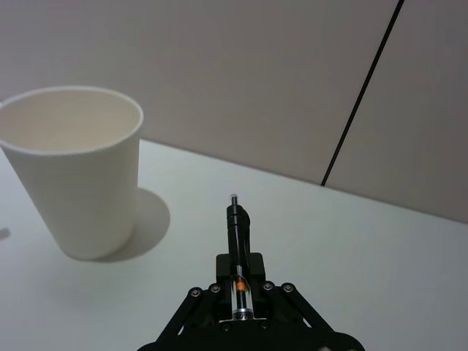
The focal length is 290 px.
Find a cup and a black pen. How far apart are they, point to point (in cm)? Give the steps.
Cup: at (77, 168), depth ≈ 17.7 cm
Black pen: at (238, 227), depth ≈ 16.7 cm
Offset across the image ≈ 10.5 cm
Depth offset = 17.7 - 16.7 = 1.0 cm
Distance = √(offset across the image² + depth offset²) = √(10.5² + 1.0²) = 10.5 cm
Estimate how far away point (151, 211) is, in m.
0.283
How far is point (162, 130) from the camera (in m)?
0.369
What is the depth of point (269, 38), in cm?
26.8
